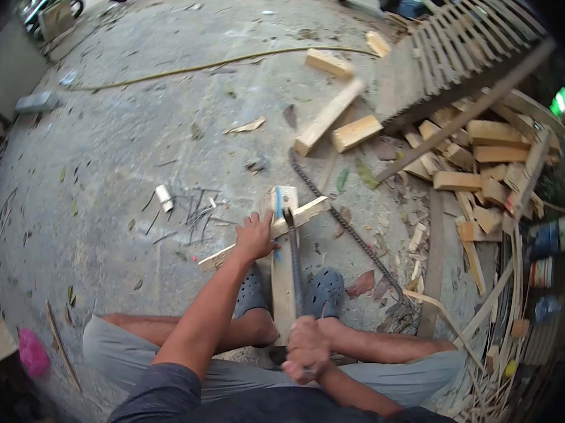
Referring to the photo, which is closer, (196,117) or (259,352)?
(259,352)

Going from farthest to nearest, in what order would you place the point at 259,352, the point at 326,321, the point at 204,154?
the point at 204,154
the point at 259,352
the point at 326,321

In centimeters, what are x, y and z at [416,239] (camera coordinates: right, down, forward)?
(56.1, 11.5, 77.6)

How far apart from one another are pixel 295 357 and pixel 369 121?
857mm

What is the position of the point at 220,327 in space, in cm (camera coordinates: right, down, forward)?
(-11.0, 21.0, 34.0)

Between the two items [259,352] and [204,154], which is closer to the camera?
[259,352]

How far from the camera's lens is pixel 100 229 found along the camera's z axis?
1.894 feet

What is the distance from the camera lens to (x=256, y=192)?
2.337ft

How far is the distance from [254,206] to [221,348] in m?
0.442

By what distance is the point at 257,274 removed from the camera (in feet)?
2.077

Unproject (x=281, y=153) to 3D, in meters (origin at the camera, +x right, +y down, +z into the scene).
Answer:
(-0.003, -0.208, 0.758)

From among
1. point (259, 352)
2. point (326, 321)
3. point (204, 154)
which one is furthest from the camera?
point (204, 154)

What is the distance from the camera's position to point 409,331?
2.308ft

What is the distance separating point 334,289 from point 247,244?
12.44 inches

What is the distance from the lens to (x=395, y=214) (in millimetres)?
791

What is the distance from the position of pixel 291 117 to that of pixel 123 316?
81.9 cm

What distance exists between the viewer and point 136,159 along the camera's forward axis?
0.658m

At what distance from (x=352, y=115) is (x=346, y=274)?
2.151 feet

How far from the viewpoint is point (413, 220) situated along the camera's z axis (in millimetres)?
821

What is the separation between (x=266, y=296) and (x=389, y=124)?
0.799 metres

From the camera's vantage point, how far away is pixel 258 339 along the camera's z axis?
49.8 centimetres

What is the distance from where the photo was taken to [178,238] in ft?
2.091
